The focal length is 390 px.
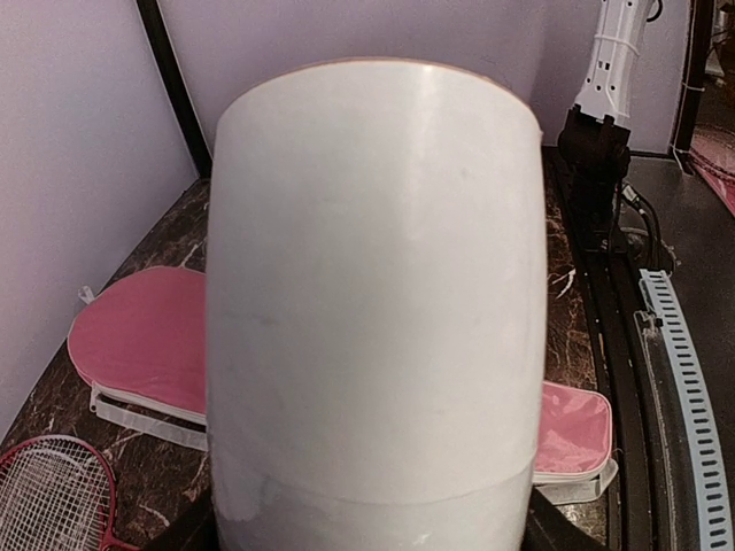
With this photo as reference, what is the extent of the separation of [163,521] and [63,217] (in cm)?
50.0

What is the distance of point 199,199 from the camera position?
0.729 m

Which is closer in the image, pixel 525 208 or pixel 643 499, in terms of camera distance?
pixel 525 208

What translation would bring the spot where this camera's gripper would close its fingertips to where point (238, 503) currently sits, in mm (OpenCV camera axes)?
(-20, -21, -42)

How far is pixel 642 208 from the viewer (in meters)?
0.460

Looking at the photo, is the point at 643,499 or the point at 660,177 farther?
the point at 660,177

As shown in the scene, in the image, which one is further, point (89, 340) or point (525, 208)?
point (89, 340)

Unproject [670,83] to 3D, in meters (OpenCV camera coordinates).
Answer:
(0.566, -0.352, 0.496)

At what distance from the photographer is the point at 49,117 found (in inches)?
18.31

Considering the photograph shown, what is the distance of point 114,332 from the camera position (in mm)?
465

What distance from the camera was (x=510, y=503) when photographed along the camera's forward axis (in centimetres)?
5.2

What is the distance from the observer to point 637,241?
43.6cm

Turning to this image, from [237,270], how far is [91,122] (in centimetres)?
72.9

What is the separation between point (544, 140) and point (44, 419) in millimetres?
941

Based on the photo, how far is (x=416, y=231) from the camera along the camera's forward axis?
0.141 ft

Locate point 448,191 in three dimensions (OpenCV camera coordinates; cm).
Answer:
(1.0, -1.0, 4.4)

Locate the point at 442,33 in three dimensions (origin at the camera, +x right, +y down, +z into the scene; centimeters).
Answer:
(14.7, -42.1, 58.2)

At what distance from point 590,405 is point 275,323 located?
0.335 m

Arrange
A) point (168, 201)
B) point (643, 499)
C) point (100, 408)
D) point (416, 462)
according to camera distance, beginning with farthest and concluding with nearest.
point (168, 201) → point (100, 408) → point (643, 499) → point (416, 462)

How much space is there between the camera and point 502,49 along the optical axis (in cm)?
57.4

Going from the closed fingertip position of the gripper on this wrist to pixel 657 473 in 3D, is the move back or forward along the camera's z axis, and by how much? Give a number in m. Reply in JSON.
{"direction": "forward", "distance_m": 0.144}

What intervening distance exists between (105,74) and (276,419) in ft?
2.604

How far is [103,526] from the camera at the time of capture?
276 millimetres

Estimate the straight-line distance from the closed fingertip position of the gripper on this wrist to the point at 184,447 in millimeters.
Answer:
329

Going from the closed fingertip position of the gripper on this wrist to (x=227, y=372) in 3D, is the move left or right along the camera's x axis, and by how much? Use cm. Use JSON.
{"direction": "left", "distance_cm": 2.0}

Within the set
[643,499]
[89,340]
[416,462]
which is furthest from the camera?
[89,340]

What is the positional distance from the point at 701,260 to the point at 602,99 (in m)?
0.254
